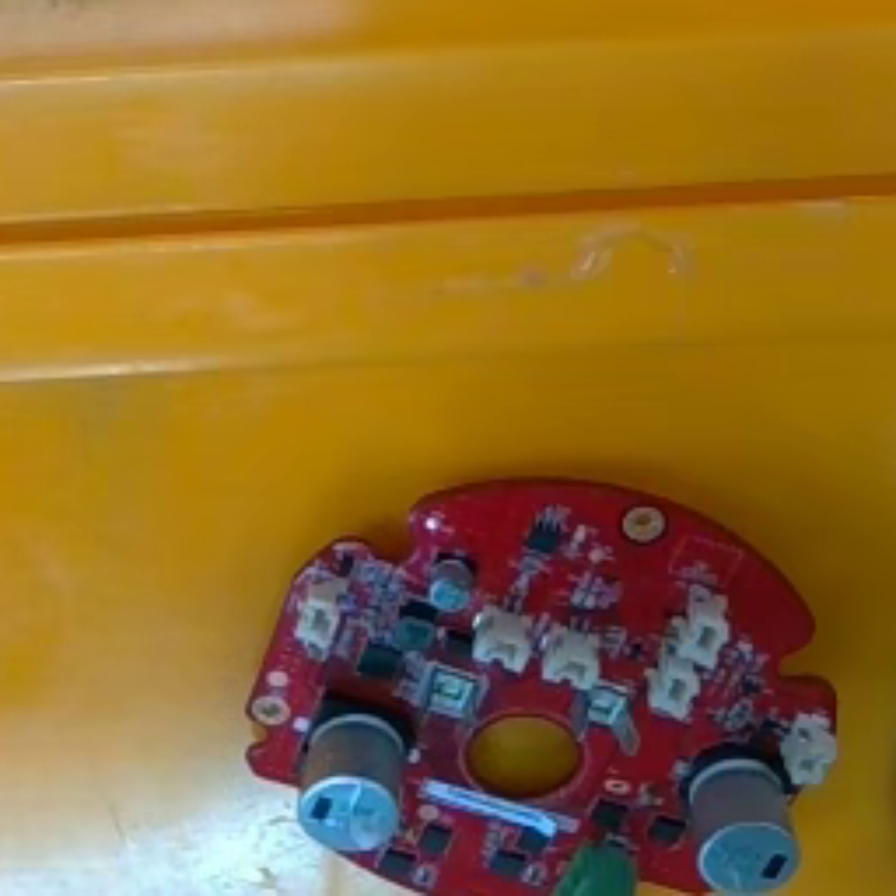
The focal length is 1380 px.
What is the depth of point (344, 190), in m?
0.139
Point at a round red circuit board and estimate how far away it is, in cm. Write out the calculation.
Pixel: (649, 642)
Edge pixels: (253, 696), (831, 696)
Apparent size = 831 - 253 = 578 px
Real size ≈ 9.4 cm
Depth = focal length * real size / apparent size = 1380 * 9.4 / 578 = 22.4 cm
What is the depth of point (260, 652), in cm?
22.9
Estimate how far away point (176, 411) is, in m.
0.213
